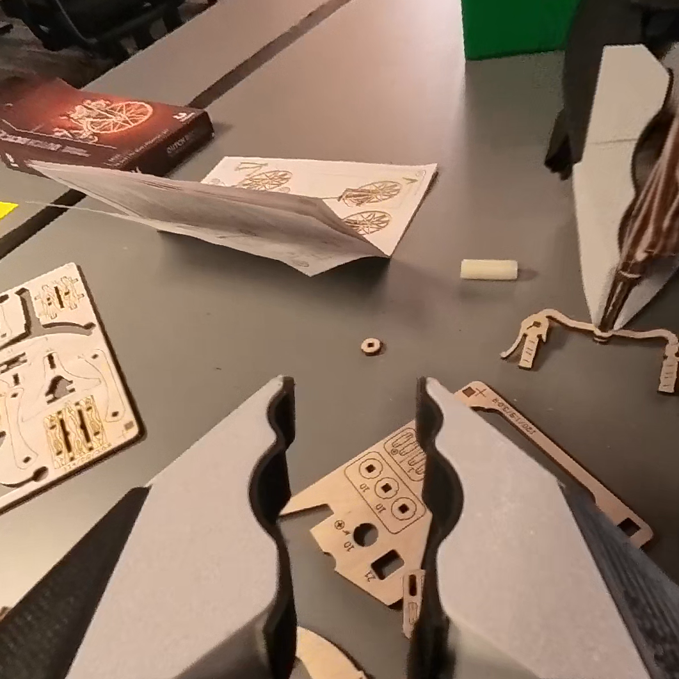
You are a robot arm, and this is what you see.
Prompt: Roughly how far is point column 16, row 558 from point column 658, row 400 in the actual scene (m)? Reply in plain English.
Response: Close to 0.27 m.

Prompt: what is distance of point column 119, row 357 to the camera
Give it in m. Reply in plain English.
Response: I'd say 0.28 m.

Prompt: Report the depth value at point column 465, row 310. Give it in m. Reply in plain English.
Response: The depth is 0.26 m.

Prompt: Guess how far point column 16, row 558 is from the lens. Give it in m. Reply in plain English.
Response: Roughly 0.20 m.

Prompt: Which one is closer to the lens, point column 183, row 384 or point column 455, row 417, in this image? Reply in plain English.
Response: Point column 455, row 417 is nearer the lens.

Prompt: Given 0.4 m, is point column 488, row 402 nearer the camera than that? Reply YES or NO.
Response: YES.

